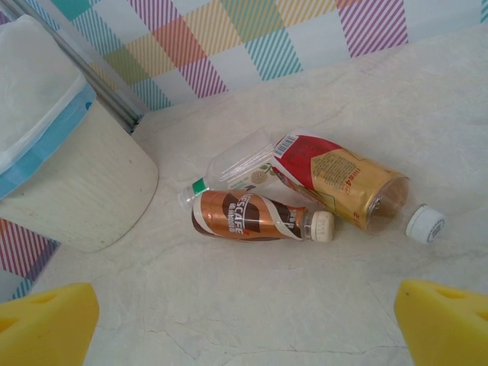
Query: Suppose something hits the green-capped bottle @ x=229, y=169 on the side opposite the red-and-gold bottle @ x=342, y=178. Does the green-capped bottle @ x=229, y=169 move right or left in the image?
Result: Right.
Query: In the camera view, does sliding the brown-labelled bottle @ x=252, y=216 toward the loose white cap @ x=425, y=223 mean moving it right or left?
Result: Right.
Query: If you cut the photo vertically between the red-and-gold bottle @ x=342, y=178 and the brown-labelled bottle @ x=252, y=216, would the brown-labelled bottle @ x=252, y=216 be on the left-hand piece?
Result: Yes.
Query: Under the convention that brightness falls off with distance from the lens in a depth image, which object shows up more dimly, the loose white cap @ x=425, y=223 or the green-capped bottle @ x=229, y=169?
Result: The green-capped bottle.
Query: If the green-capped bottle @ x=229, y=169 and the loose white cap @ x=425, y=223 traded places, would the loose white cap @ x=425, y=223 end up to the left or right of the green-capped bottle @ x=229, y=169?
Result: Left.
